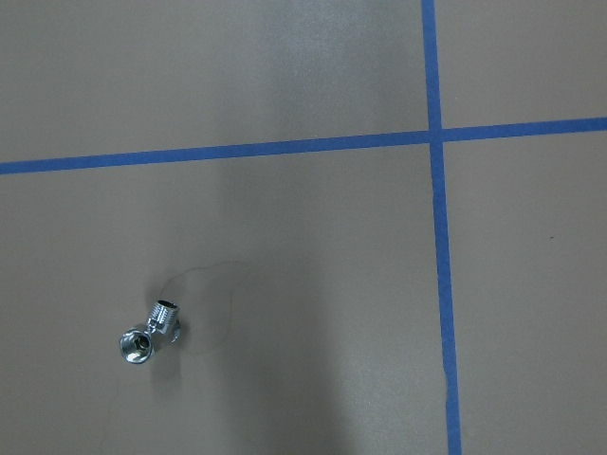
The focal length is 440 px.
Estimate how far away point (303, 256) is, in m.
0.353
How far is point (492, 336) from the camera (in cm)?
33.9
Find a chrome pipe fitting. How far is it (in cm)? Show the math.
Position in the image: (146, 338)
Endpoints: (125, 359), (178, 309)
Size in the image = sqrt((178 - 125)^2 + (359 - 309)^2) = 73 px
Physical size ≈ 5.0 cm
Distance = focal length * physical size / size in the image = 440 * 5.0 / 73 = 30.1 cm
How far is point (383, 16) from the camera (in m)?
0.350
